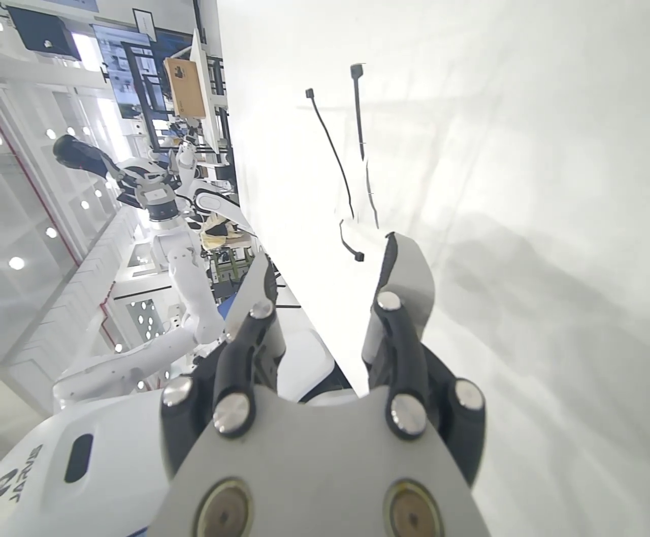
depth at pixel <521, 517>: 119mm
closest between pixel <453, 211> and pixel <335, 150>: pixel <453, 211>
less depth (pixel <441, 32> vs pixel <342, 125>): pixel <441, 32>
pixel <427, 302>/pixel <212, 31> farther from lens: pixel <212, 31>
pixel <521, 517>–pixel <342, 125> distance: 274mm
